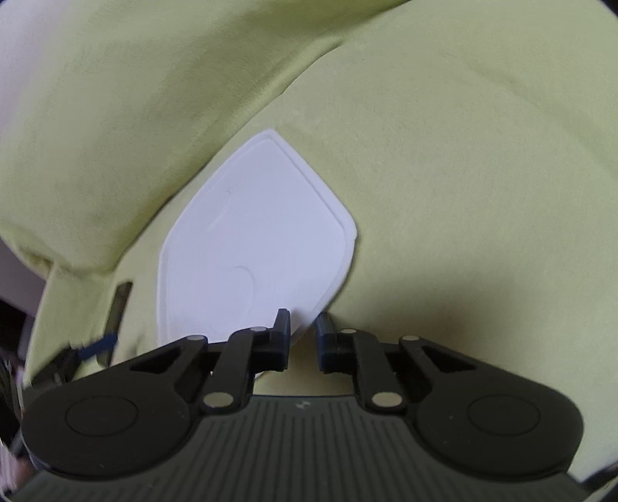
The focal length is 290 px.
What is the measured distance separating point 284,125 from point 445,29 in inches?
9.99

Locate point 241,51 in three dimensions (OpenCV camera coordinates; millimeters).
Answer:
(-91, -294, 350)

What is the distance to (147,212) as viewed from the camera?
47.9cm

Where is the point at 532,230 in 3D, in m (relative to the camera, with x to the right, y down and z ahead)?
(0.128, -0.010, 0.123)

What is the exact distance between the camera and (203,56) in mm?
337

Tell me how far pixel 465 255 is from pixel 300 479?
147 mm

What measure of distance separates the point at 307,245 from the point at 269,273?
3.3cm

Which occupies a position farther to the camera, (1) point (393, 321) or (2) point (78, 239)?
(2) point (78, 239)

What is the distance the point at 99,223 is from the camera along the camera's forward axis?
18.22 inches

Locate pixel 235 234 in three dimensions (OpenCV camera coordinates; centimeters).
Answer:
(-5.9, -1.2, 24.6)

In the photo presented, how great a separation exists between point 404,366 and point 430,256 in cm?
9.6

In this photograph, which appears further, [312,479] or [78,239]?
[78,239]

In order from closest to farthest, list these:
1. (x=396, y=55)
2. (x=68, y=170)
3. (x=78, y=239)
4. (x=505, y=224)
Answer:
(x=505, y=224)
(x=396, y=55)
(x=68, y=170)
(x=78, y=239)

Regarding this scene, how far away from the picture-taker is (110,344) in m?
0.243

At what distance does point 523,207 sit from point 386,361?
0.132 m

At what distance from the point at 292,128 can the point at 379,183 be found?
17.1 cm

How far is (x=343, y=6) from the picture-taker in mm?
343

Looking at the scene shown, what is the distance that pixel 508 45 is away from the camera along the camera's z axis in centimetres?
17.8

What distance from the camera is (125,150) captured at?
0.388 m

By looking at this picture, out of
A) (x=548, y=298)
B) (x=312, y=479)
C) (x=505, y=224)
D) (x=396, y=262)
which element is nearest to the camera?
(x=312, y=479)

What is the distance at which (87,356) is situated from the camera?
0.219 m

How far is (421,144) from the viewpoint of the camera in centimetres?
19.8
